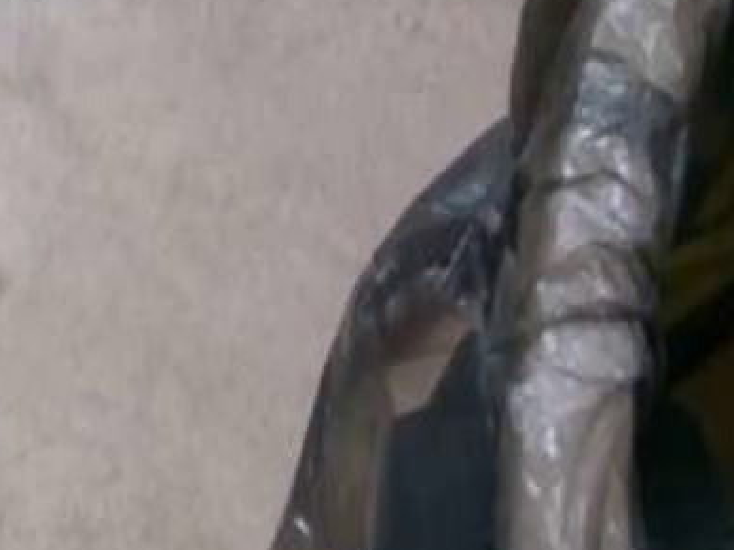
camera to point column 272, row 499 distance pls
Use centimetres. 56.2
Point column 219, row 404 — depth? Use centimetres. 60.1
From where this photo was taken, how far away is point column 224, row 21? Use centimetres. 76.3
How far from the camera would you say point column 264, row 54 is? Use centimetres. 74.0
Could you estimate how far point column 397, row 19 is from the camera? Use centimetres. 73.7
Where along the depth axis is point column 16, row 175, counting from the camera? Use centimetres. 71.9
If I'm looking through this camera, how far away is point column 274, row 118? Use centimetres. 70.7
How far is point column 397, row 19 away from point column 274, row 118? Use centimetres. 11.5
